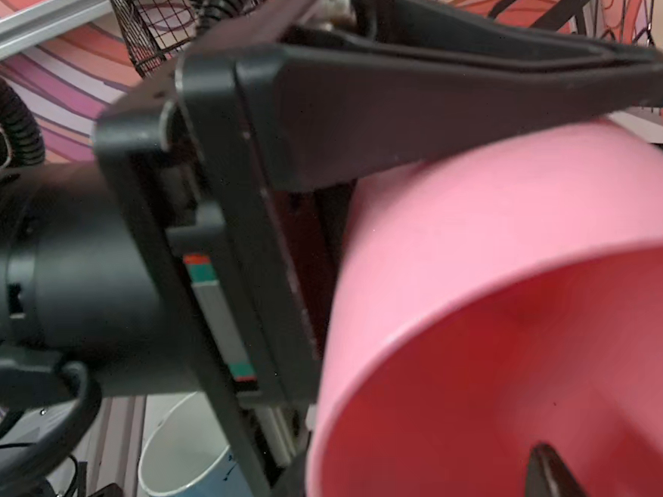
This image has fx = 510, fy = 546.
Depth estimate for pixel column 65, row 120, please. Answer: 23.5 in
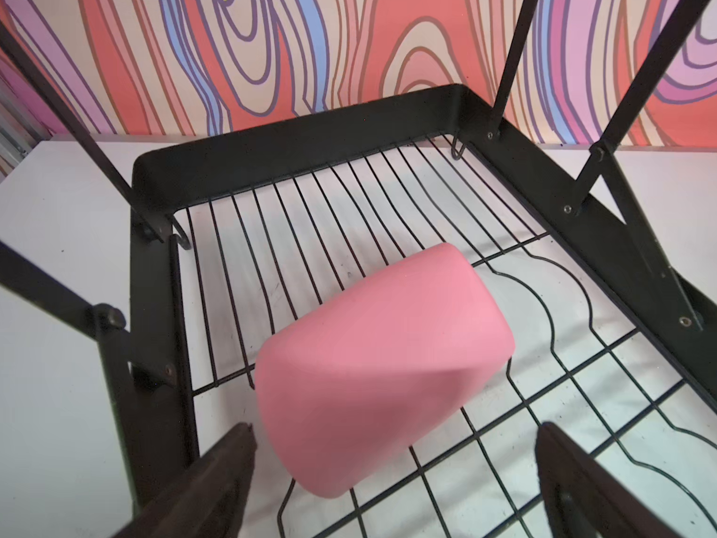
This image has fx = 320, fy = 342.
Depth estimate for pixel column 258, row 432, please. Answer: 7.4 in
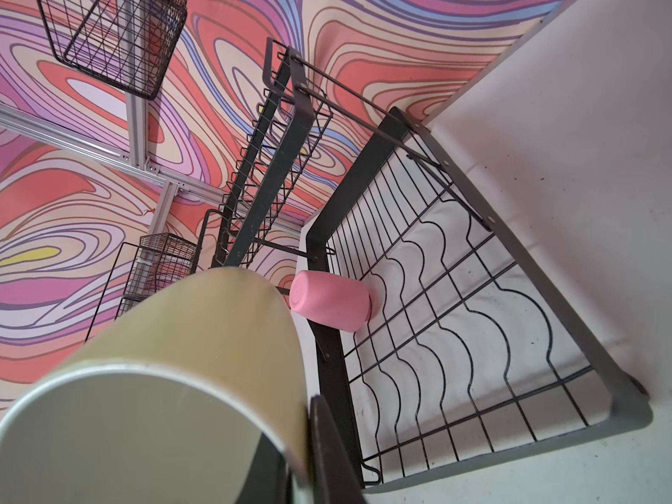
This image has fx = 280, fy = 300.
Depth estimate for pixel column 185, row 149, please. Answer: 24.6 in
